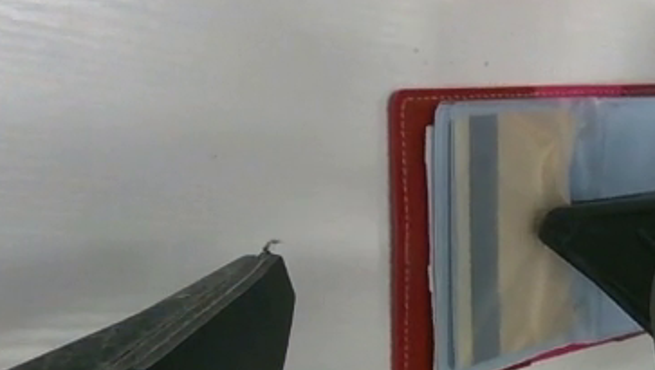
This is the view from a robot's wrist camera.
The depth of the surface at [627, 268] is 24.5 cm.
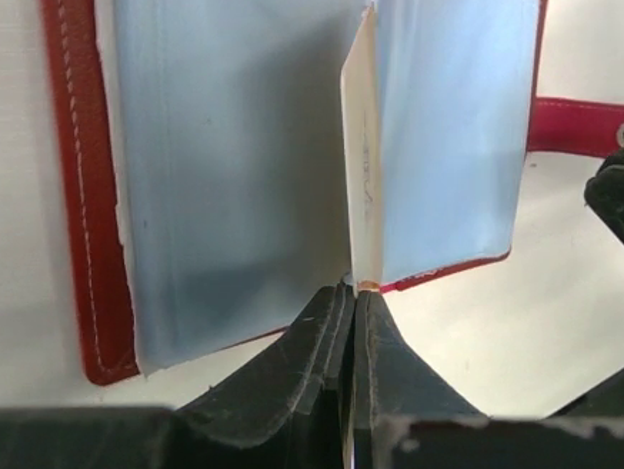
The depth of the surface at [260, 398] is 8.2 cm.
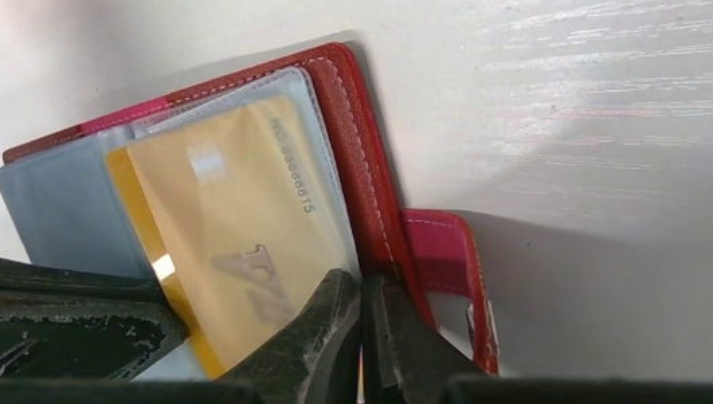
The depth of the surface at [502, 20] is 10.8 cm.
